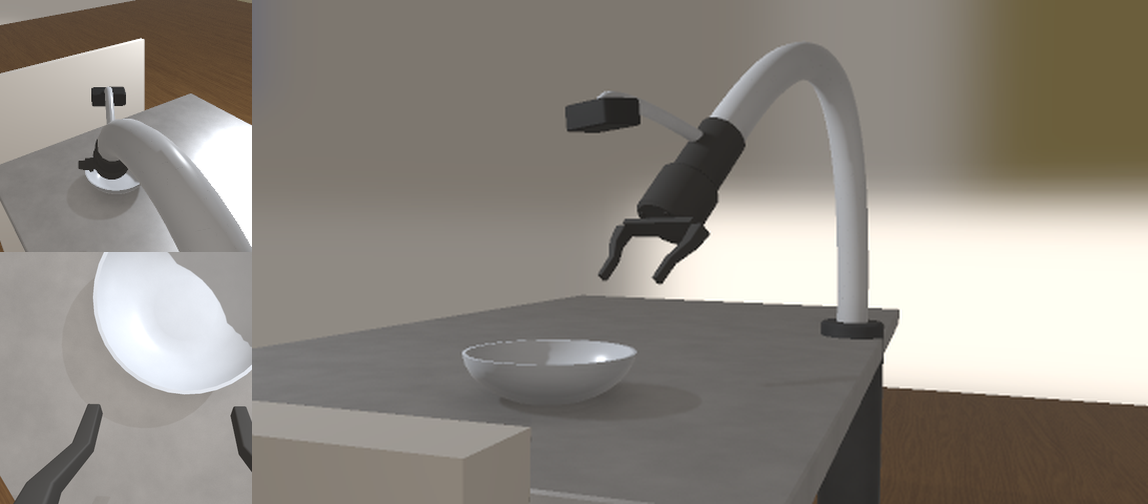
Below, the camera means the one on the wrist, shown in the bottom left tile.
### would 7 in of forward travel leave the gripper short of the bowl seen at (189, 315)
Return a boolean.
False

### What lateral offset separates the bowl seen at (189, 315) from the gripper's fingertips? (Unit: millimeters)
20 mm to the right.

